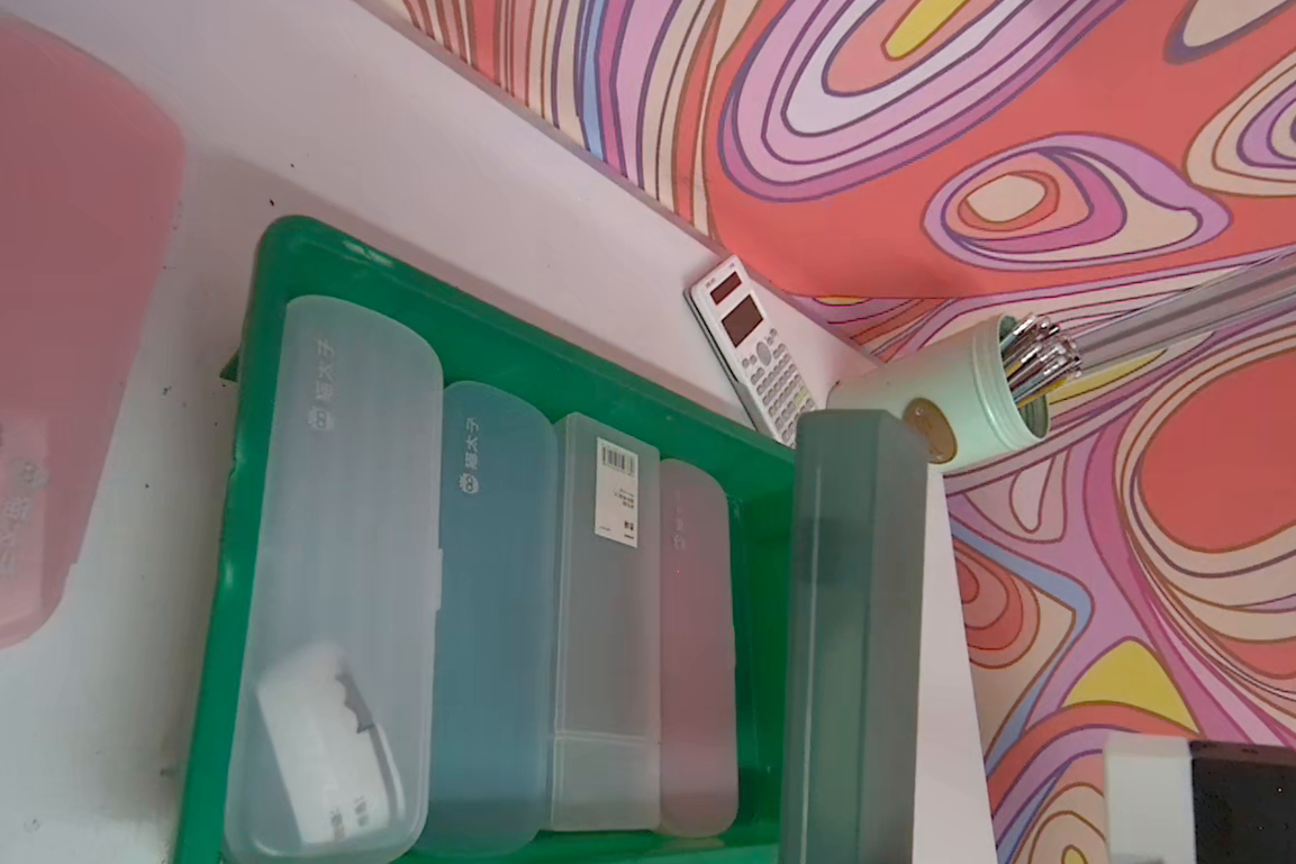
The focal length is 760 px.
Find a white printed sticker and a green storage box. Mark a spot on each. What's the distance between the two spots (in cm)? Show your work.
White printed sticker: at (617, 461), depth ≈ 44.1 cm
Green storage box: at (490, 348), depth ≈ 36.7 cm
Difference across the image ≈ 7.3 cm
Depth difference = 44.1 − 36.7 = 7.4 cm
Total distance = √(difference across the image² + depth difference²) = √(7.3² + 7.4²) = 10.4 cm
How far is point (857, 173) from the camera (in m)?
0.594
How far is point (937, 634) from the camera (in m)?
0.748
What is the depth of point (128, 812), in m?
0.267
